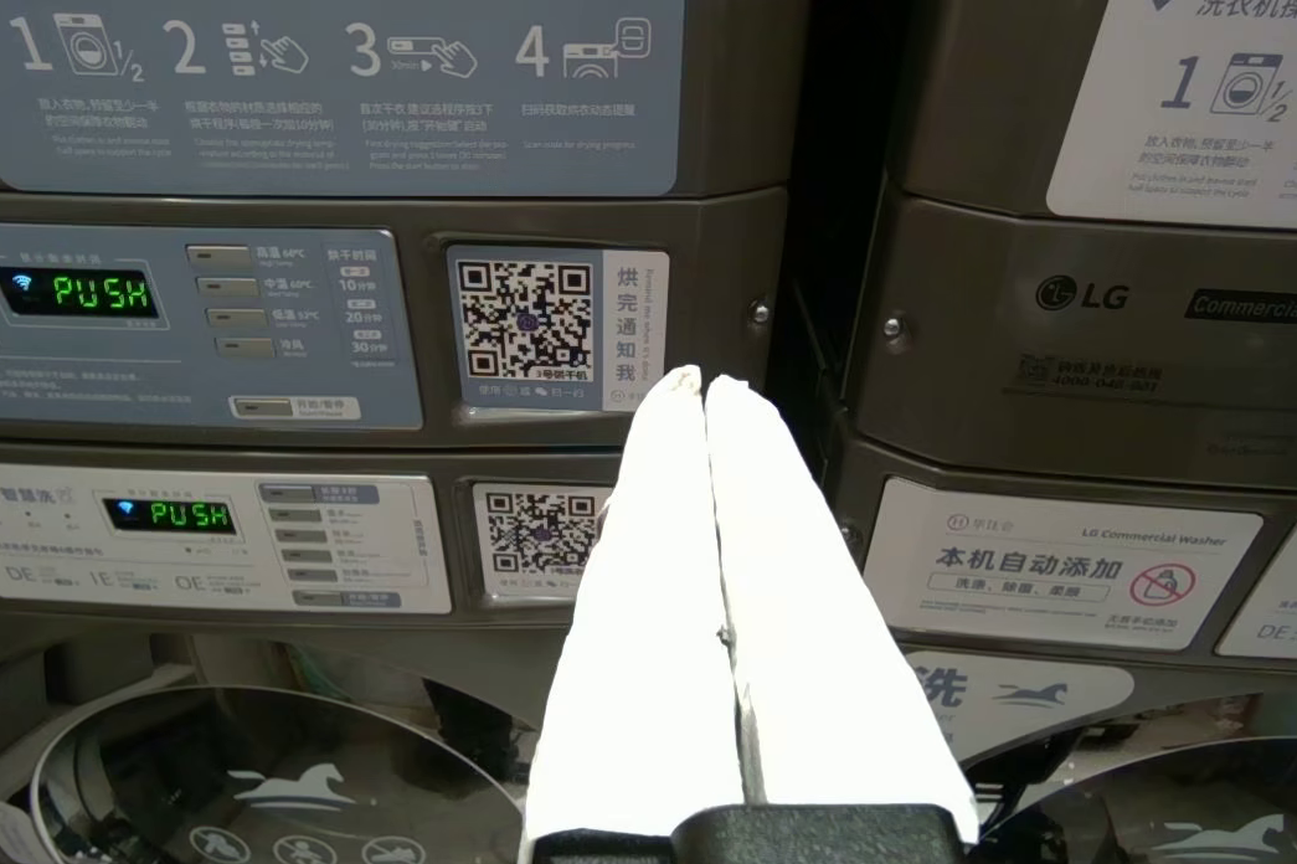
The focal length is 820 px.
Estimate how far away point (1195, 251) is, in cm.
34.1
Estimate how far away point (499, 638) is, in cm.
51.9
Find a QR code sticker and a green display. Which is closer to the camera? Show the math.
QR code sticker: pixel (525, 299), depth ≈ 37.8 cm
Green display: pixel (184, 517), depth ≈ 45.5 cm
Comparison: 37.8 < 45.5
Closer to the camera: QR code sticker
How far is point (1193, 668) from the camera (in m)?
0.488
